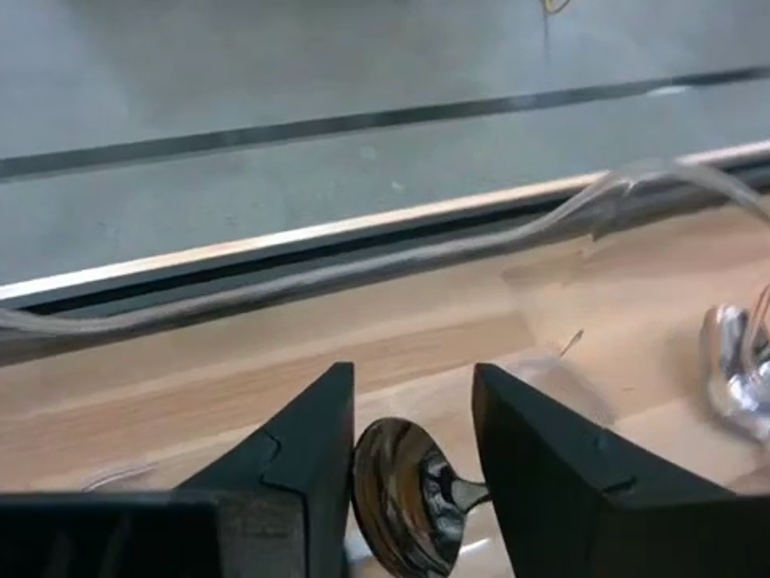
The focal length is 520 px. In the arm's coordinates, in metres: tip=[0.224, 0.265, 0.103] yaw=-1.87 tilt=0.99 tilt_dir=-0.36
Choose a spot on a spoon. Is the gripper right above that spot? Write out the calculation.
Spoon: at (403, 501)
Going straight down, the gripper lands at: (370, 514)
Gap right in the image: about -0.003 m
Gap up in the image: about -0.023 m (measured parallel to the ground, though from here the point appears above the landing spot)
Image right, in the arm's axes = (cos(yaw), sin(yaw)) = (cos(-1.87), sin(-1.87)) = (-0.295, -0.956)
Image up, in the arm's axes = (-sin(yaw), cos(yaw)) = (0.956, -0.295)
Move = gap right * image right + gap up * image up = -0.003 * (-0.295, -0.956) + (-0.023) * (0.956, -0.295) = (-0.021, 0.010) m
Goal = tip + move = (0.224, 0.265) + (-0.021, 0.010) = (0.203, 0.275) m
Length of the move = sqrt((-0.021)^2 + 0.010^2) = 0.023 m
Lined up (within 0.02 m)? 0.023 >= 0.02, so no
